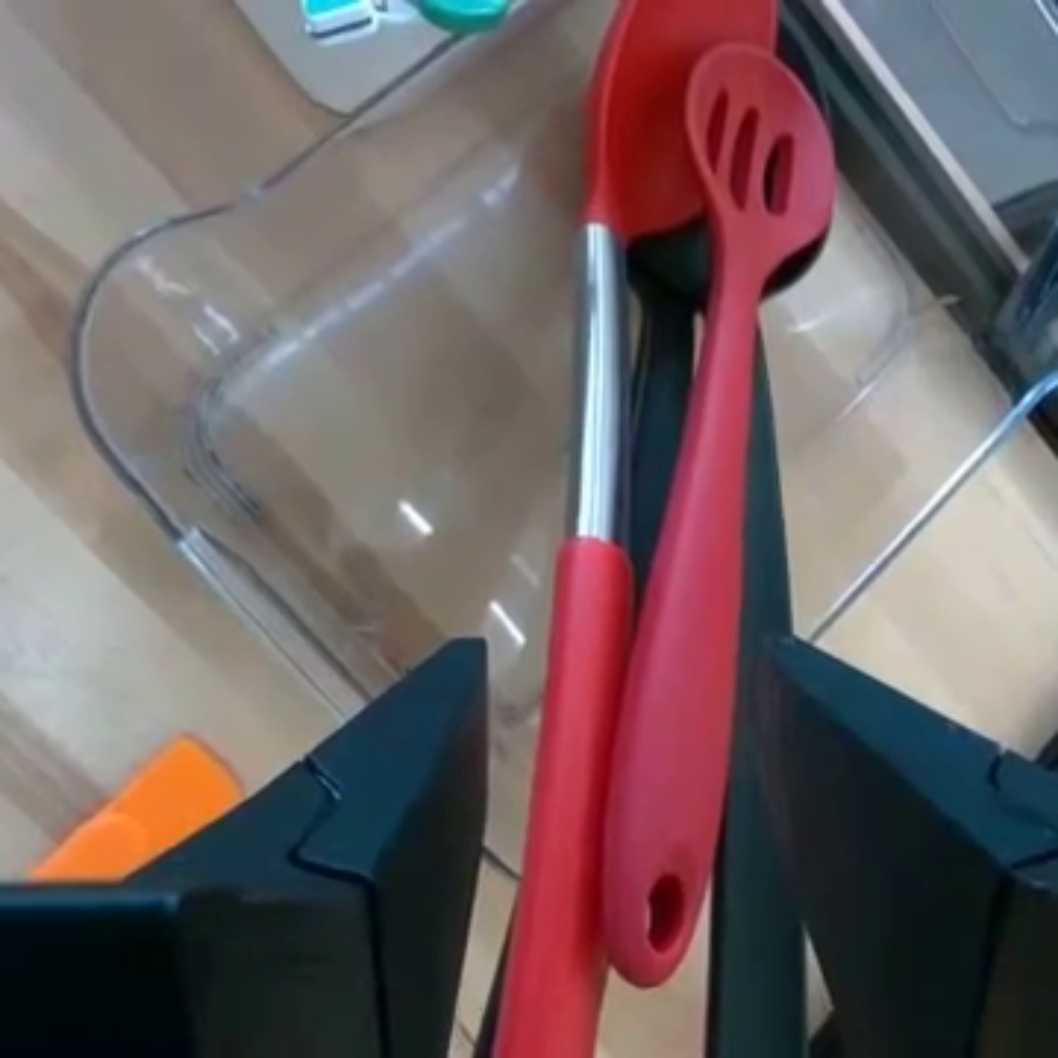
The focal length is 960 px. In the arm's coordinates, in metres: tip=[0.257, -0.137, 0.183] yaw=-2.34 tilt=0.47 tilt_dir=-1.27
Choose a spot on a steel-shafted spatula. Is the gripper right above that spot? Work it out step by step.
Steel-shafted spatula: pixel (598, 559)
Spot straight below the gripper: (434, 613)
Gap right in the image ≈ 0.022 m
Gap up in the image ≈ 0.016 m
Image right, in the arm's axes = (cos(yaw), sin(yaw)) = (cos(-2.34), sin(-2.34)) = (-0.696, -0.718)
Image up, in the arm's axes = (-sin(yaw), cos(yaw)) = (0.718, -0.696)
Move = gap right · image right + gap up · image up = 0.022 · (-0.696, -0.718) + 0.016 · (0.718, -0.696) = (-0.004, -0.027) m
Target = tip + move = (0.257, -0.137) + (-0.004, -0.027) = (0.253, -0.164) m
Distance to move = √((-0.004)² + (-0.027)²) = 0.027 m
Lined up (within 0.02 m)? 0.027 ≥ 0.02, so no
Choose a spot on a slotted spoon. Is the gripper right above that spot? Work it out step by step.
Slotted spoon: pixel (715, 530)
Spot straight below the gripper: (434, 613)
Gap right in the image ≈ 0.051 m
Gap up in the image ≈ 0.023 m
Image right, in the arm's axes = (cos(yaw), sin(yaw)) = (cos(-2.34), sin(-2.34)) = (-0.696, -0.718)
Image up, in the arm's axes = (-sin(yaw), cos(yaw)) = (0.718, -0.696)
Move = gap right · image right + gap up · image up = 0.051 · (-0.696, -0.718) + 0.023 · (0.718, -0.696) = (-0.019, -0.053) m
Target = tip + move = (0.257, -0.137) + (-0.019, -0.053) = (0.238, -0.190) m
Distance to move = √((-0.019)² + (-0.053)²) = 0.056 m
Lined up (within 0.02 m)? 0.056 ≥ 0.02, so no
